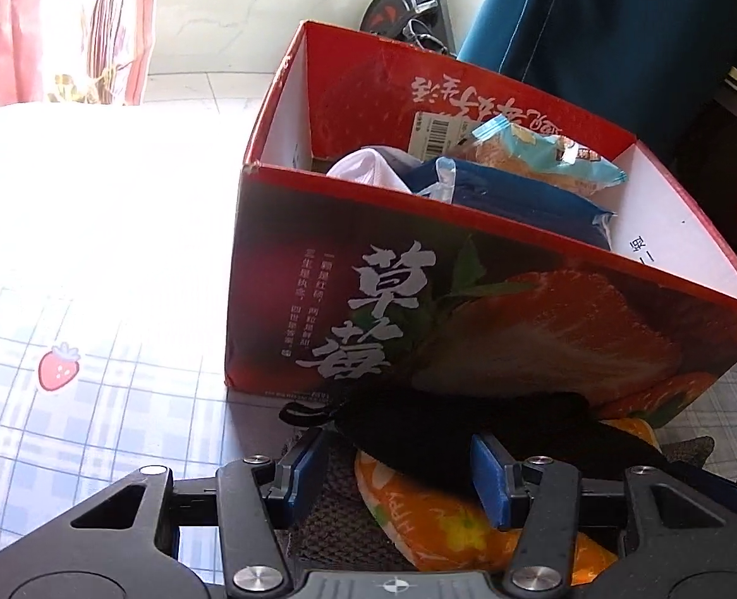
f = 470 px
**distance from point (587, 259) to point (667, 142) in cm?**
44.3cm.

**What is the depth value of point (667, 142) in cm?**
46.9cm.

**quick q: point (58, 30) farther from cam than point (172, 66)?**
No.

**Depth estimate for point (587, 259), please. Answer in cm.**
17.2cm.

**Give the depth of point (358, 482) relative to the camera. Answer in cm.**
19.2cm.

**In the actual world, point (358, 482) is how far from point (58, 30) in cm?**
65.1cm.

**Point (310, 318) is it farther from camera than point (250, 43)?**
No.

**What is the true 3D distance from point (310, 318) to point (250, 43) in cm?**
192.6cm.

